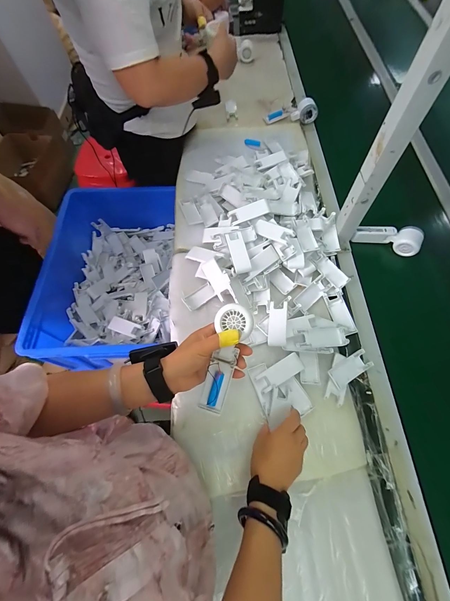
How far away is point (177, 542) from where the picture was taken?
274 millimetres

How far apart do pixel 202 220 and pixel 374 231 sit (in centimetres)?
43.7

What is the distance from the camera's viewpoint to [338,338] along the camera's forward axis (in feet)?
1.798

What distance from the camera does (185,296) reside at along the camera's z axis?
2.036 feet

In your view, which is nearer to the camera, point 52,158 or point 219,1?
point 219,1

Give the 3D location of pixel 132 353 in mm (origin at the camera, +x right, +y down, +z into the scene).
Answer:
(-137, 79, 409)

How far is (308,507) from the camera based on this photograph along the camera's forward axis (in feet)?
1.530

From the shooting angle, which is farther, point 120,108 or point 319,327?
point 120,108

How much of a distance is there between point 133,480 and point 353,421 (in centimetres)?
41.8

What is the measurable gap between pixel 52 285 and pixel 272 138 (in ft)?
2.605

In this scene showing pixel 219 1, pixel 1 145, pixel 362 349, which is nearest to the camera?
pixel 362 349

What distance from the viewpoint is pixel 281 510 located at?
14.17 inches

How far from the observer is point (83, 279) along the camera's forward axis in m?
0.864

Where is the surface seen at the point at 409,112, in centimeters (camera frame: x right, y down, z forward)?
(28.7, -29.2, 39.3)

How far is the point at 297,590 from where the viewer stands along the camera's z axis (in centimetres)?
42.4

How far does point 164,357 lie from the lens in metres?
0.386

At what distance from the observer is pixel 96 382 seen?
0.372m

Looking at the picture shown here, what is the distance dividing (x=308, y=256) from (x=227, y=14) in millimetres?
1194

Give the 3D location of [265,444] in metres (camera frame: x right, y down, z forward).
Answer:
(0.064, 0.221, 0.412)

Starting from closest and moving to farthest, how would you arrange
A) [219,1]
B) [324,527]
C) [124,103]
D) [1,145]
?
[324,527] → [124,103] → [219,1] → [1,145]

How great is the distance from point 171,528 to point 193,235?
22.42 inches

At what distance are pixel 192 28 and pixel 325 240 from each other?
0.639 meters

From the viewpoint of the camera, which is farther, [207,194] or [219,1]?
[219,1]
